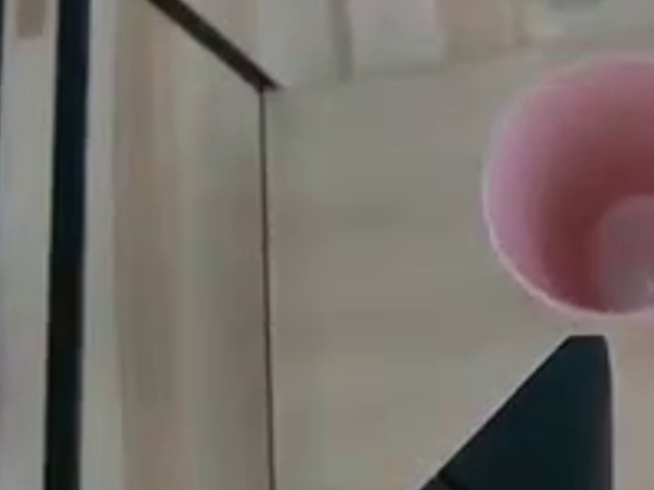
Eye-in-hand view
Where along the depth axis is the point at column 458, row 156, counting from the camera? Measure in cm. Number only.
44.1
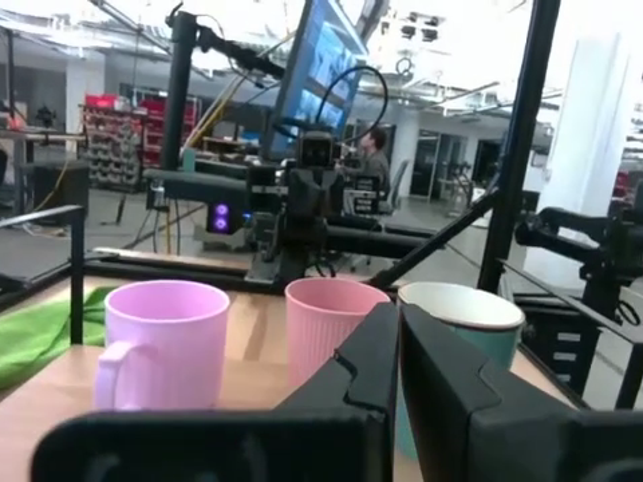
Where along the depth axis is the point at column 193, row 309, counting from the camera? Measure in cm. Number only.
38.1
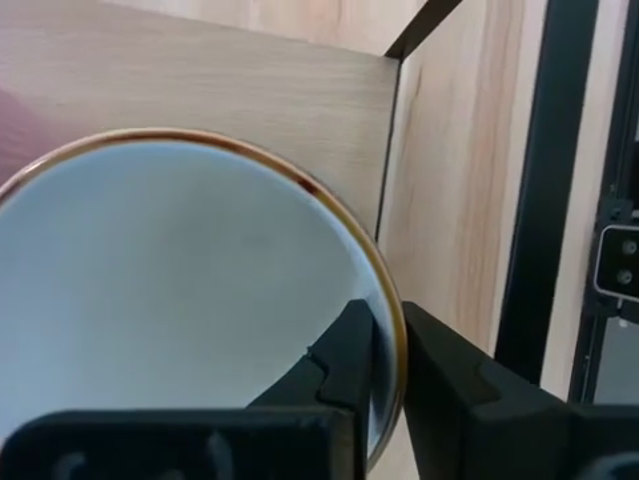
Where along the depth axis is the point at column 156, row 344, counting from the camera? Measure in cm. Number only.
11.1
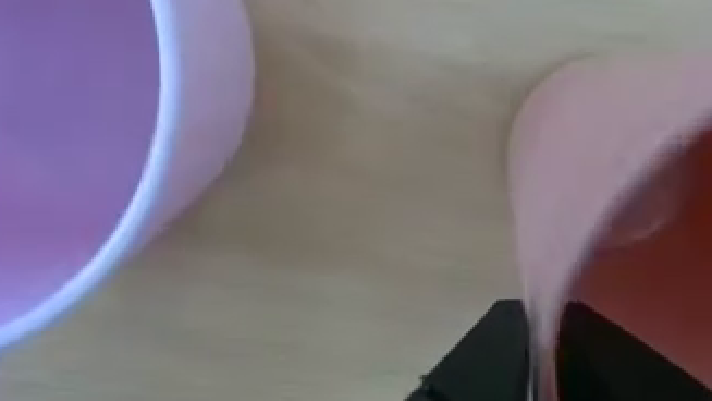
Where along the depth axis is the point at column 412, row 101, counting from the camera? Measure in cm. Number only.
19.3
